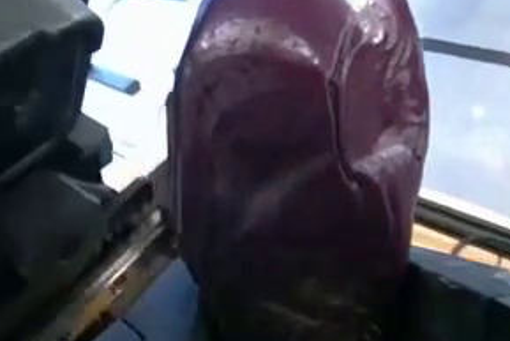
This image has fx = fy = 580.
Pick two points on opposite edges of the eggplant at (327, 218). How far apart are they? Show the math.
Real size ≈ 3.4 cm
Opposite edges: (177, 218), (412, 218)
Apparent size = 412 − 177 = 235 px
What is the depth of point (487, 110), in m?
1.854
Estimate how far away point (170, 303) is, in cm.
7.9
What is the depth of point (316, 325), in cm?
8.3
